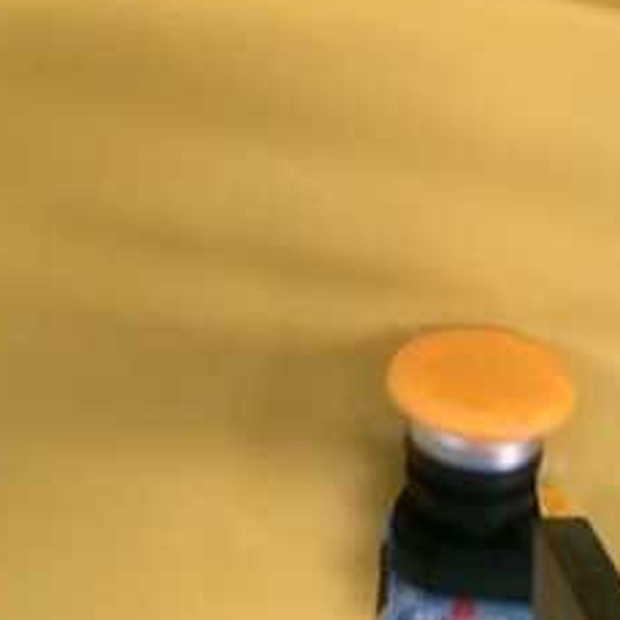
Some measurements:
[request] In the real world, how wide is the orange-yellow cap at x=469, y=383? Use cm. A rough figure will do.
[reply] I'd say 4 cm.
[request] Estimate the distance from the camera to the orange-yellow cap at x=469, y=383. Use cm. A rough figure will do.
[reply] That's 22 cm.
